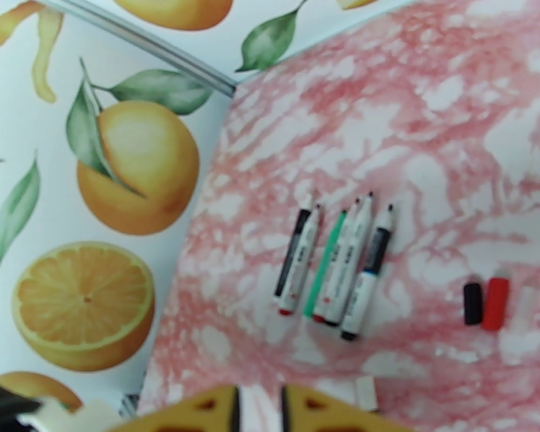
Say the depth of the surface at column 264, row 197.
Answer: 54.9cm
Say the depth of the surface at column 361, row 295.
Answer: 33.4cm
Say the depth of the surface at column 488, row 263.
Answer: 26.1cm
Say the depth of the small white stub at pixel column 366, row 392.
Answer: 29.1cm
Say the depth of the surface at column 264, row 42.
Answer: 67.2cm
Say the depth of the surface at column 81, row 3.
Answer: 62.8cm
